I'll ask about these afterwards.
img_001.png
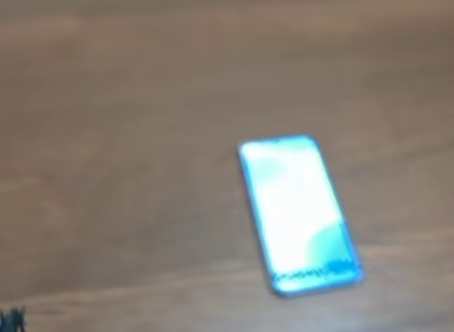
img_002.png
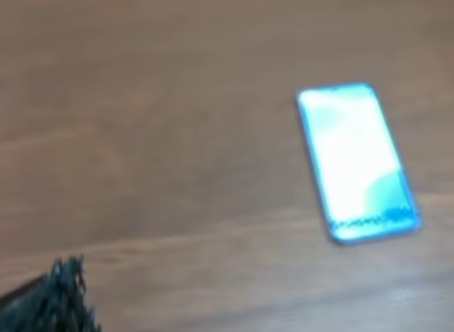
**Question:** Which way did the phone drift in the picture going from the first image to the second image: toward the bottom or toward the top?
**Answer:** toward the top

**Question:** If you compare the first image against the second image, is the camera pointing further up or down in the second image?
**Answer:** down

